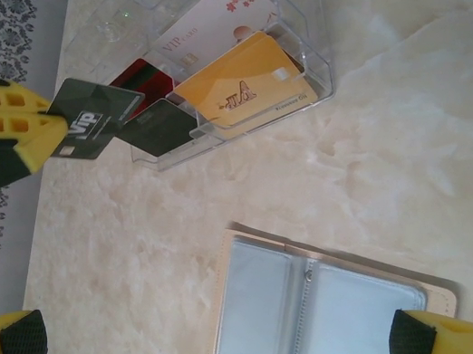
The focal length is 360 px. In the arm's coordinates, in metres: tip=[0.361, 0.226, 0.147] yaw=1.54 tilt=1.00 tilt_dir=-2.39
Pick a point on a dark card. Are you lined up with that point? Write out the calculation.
Dark card: pixel (159, 130)
Where the gripper would land if lowered straight down: (407, 295)
Gap right in the picture ≈ -0.184 m
Gap up in the picture ≈ 0.133 m
Picture right, in the arm's axes = (cos(yaw), sin(yaw)) = (cos(1.54), sin(1.54)) = (0.031, 1.000)
Picture up, in the arm's axes = (-sin(yaw), cos(yaw)) = (-1.000, 0.031)
Move = gap right · picture right + gap up · picture up = -0.184 · (0.031, 1.000) + 0.133 · (-1.000, 0.031) = (-0.139, -0.180) m
New position = tip + move = (0.361, 0.226) + (-0.139, -0.180) = (0.222, 0.046) m
Distance to move = √((-0.139)² + (-0.180)²) = 0.227 m
Lined up (within 0.02 m)? 0.227 ≥ 0.02, so no
